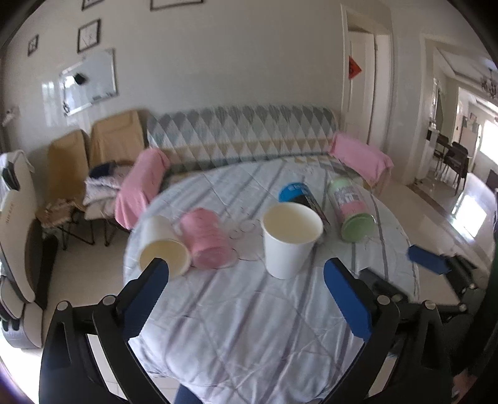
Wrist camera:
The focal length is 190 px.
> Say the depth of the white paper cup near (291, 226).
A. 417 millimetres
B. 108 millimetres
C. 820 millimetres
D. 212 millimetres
D
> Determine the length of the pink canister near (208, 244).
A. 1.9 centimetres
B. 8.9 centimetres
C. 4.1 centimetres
B
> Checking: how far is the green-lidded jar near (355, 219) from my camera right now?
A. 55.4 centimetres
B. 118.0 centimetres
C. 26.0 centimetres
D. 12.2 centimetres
C
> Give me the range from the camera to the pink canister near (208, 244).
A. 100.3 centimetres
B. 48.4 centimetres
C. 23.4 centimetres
C
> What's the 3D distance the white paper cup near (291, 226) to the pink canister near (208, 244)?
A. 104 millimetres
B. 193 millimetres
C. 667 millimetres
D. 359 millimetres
A
